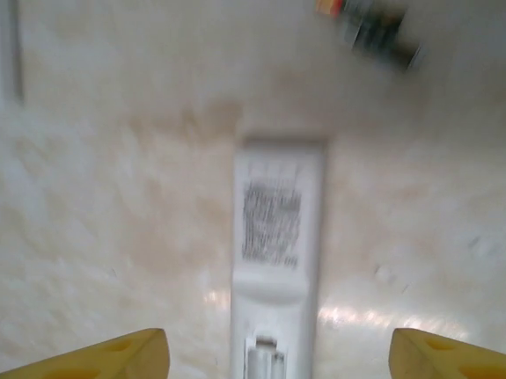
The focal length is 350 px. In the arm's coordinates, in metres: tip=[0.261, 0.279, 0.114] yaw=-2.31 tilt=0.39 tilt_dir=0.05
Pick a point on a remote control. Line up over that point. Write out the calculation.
Remote control: pixel (277, 265)
Going straight down, the gripper lands at: (331, 244)
Offset right in the image ~ -0.027 m
Offset up in the image ~ -0.008 m
Image right, in the arm's axes = (cos(yaw), sin(yaw)) = (cos(-2.31), sin(-2.31)) = (-0.674, -0.739)
Image up, in the arm's axes = (-sin(yaw), cos(yaw)) = (0.739, -0.674)
Move = offset right * image right + offset up * image up = -0.027 * (-0.674, -0.739) + (-0.008) * (0.739, -0.674) = (0.012, 0.025) m
Target = tip + move = (0.261, 0.279) + (0.012, 0.025) = (0.273, 0.304) m
Length of the move = sqrt(0.012**2 + 0.025**2) = 0.028 m
Lined up to begin with (within 0.02 m)? 0.028 >= 0.02, so no
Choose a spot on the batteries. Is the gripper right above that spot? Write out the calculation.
Batteries: pixel (374, 21)
Going straight down, the gripper lands at: (331, 244)
Offset right in the image ~ 0.019 m
Offset up in the image ~ 0.113 m
Image right, in the arm's axes = (cos(yaw), sin(yaw)) = (cos(-2.31), sin(-2.31)) = (-0.674, -0.739)
Image up, in the arm's axes = (-sin(yaw), cos(yaw)) = (0.739, -0.674)
Move = offset right * image right + offset up * image up = 0.019 * (-0.674, -0.739) + 0.113 * (0.739, -0.674) = (0.071, -0.090) m
Target = tip + move = (0.261, 0.279) + (0.071, -0.090) = (0.332, 0.189) m
Length of the move = sqrt(0.071**2 + (-0.090)**2) = 0.115 m
Lined up (within 0.02 m)? 0.115 >= 0.02, so no
